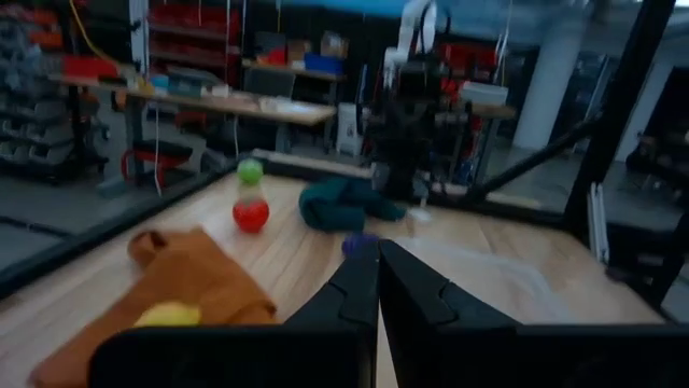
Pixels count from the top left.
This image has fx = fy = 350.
(1) Report the orange cloth located at x=192, y=276's offset above or below the gripper's aim line in the end effector's frame. Give it in mm. A rough figure will do.
Solution: down by 136
(2) How far forward is the orange cloth located at x=192, y=276, measured from the fingertips along where the gripper points? Give it in mm. A rough figure will do. Digits only.
Solution: 200
(3) Does reaching the orange cloth located at x=192, y=276 mean moving the hand left or right?
Solution: left
